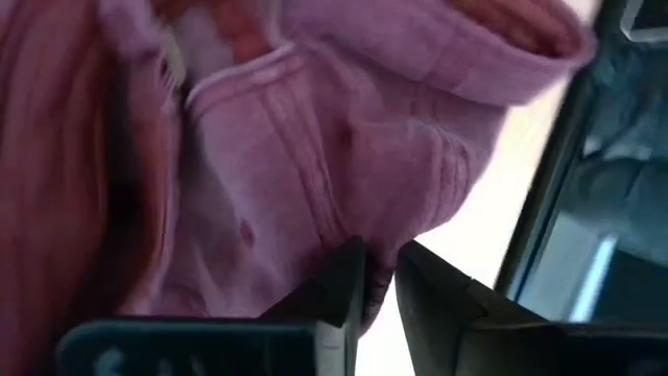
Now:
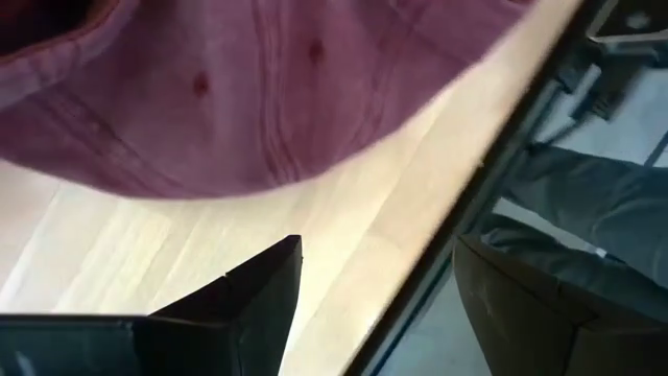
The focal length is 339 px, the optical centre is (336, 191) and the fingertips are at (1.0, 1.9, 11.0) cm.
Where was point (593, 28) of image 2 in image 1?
[626, 22]
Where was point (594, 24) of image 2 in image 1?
[626, 18]
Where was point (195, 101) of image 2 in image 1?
[249, 253]
